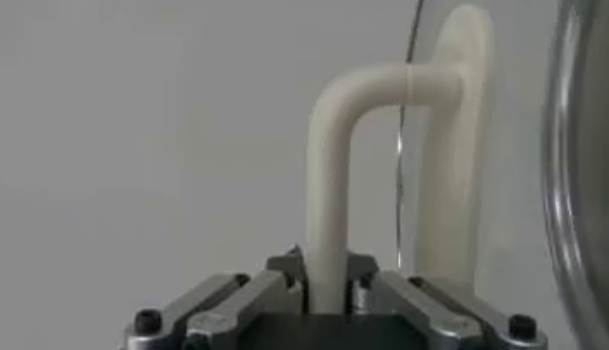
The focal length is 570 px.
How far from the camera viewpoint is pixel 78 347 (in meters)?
0.61

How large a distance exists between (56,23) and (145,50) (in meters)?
0.08

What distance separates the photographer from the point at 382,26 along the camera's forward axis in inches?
18.64

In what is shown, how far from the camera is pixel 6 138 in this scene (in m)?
0.53

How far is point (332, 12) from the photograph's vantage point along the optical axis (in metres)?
0.47

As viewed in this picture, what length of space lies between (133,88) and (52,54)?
8.0 cm

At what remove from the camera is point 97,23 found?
0.49m

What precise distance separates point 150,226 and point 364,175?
0.21 meters

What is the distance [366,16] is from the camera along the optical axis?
0.47 metres

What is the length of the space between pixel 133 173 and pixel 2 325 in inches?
9.26

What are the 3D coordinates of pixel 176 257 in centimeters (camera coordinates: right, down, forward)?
(-12.5, 8.0, 56.3)

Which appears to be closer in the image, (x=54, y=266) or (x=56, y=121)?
(x=56, y=121)

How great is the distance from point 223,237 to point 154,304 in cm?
10.7

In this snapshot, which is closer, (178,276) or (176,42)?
(176,42)

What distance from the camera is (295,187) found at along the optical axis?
52.8 centimetres

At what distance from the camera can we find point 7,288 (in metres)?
0.59

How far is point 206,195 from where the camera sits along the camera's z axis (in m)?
0.54

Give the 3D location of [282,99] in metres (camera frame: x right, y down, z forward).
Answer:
(-0.020, -0.067, 0.501)

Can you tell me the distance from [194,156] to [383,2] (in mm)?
218

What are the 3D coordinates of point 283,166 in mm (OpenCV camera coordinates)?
(-19, -9, 522)
